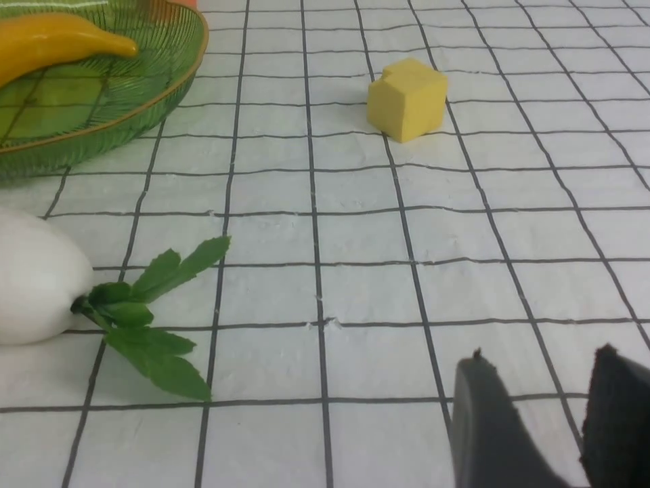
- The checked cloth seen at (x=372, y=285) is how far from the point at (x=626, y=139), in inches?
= 8.5
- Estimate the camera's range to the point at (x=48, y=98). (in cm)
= 44.0
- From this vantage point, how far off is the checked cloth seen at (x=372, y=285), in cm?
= 30.8
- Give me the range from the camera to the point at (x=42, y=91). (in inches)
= 17.6
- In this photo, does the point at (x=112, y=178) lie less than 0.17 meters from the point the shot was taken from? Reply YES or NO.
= NO.
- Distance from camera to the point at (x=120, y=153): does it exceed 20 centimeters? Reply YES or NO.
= YES.
